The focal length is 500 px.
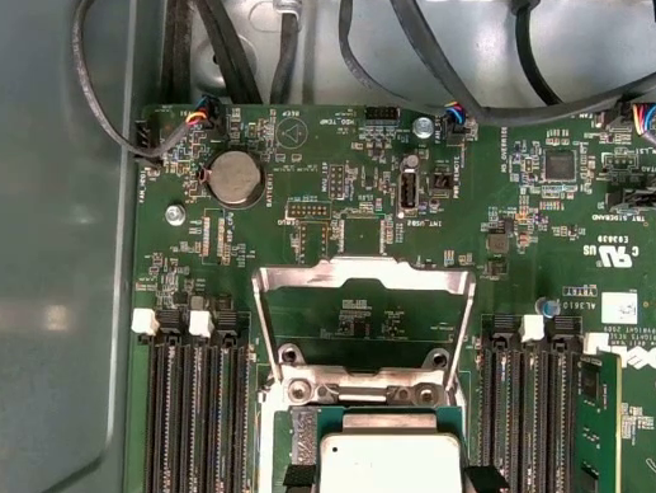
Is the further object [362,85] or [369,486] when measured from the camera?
[362,85]

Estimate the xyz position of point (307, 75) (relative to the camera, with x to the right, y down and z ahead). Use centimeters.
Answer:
(-0.8, -7.1, 21.4)

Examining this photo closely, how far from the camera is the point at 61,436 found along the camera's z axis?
0.517 feet

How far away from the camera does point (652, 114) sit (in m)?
0.167

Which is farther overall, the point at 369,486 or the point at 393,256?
the point at 393,256

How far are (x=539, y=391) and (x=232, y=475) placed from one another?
0.117m

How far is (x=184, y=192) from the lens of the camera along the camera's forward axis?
0.199 meters

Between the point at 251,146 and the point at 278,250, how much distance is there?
0.042m

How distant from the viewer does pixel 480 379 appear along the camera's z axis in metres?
0.181

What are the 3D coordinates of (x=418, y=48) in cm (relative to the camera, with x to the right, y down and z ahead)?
(2.6, -5.6, 14.4)

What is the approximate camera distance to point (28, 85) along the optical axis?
14.5 centimetres

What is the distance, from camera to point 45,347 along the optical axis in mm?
151

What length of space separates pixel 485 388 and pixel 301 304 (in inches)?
2.93

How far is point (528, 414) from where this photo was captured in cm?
17.5

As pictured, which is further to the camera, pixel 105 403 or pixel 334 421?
pixel 105 403

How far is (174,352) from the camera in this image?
0.190 meters

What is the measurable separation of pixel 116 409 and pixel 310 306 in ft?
0.269

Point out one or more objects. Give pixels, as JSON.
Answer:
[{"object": "thin silvery window-frame cpu cover", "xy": [366, 275]}]
